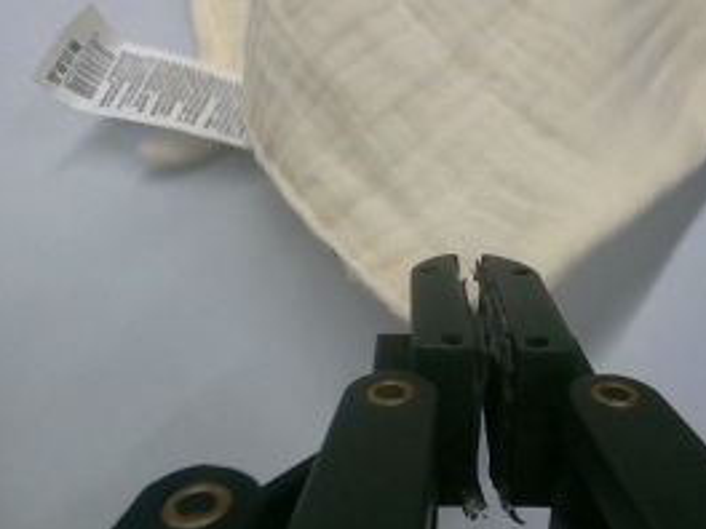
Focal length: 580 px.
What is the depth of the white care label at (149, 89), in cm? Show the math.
Physical size ≈ 6.5 cm
Opposite edges: (54, 42), (243, 136)
Size in pixels = sqrt((243 - 54)^2 + (136 - 42)^2) = 211 px
Depth = focal length * physical size / size in pixels = 580 * 6.5 / 211 = 17.9 cm
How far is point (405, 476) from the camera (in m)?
0.061
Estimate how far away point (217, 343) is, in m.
0.156
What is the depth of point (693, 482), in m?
0.059
